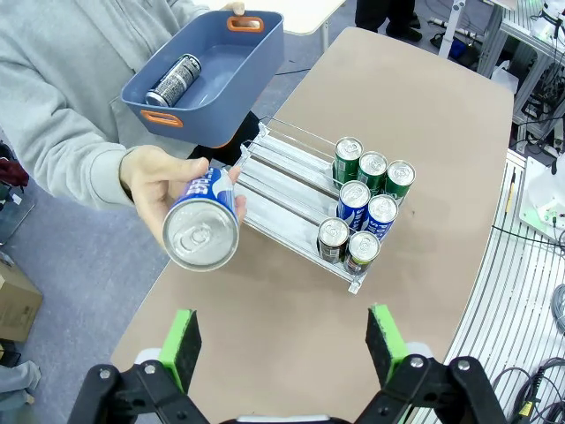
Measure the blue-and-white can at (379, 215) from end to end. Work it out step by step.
True span ≈ 6.6 cm
Edges: (371, 231), (389, 196)
Span in pixels = √((389 − 371)² + (231 − 196)²) = 39 px
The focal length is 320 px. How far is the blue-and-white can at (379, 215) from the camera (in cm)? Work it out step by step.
Distance from the camera = focal length × true span ÷ span in pixels = 320 × 6.6 ÷ 39 = 54.2 cm
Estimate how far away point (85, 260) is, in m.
1.640
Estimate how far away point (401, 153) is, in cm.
70.7
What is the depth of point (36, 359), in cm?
139.5
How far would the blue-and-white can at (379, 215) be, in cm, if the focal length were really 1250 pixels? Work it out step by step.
Distance from the camera = focal length × true span ÷ span in pixels = 1250 × 6.6 ÷ 39 = 211.5 cm
